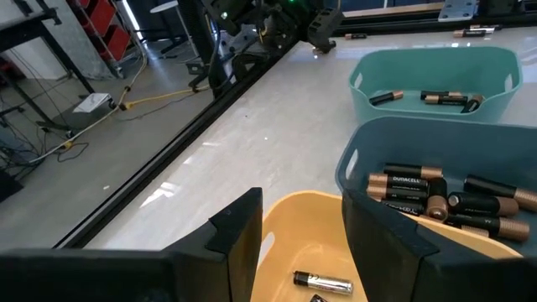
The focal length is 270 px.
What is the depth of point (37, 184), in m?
2.184
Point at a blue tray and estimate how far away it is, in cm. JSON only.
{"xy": [357, 159], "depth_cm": 24.9}
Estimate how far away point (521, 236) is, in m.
0.191
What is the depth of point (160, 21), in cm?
373.3
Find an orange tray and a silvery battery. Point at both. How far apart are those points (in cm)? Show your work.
Orange tray: at (302, 252), depth ~ 23.0 cm
Silvery battery: at (323, 283), depth ~ 20.5 cm
Offset in the image plane ~ 2.0 cm
Depth offset = 23.0 - 20.5 = 2.5 cm
Total distance = sqrt(offset in the image plane**2 + depth offset**2) = sqrt(2.0**2 + 2.5**2) = 3.2 cm
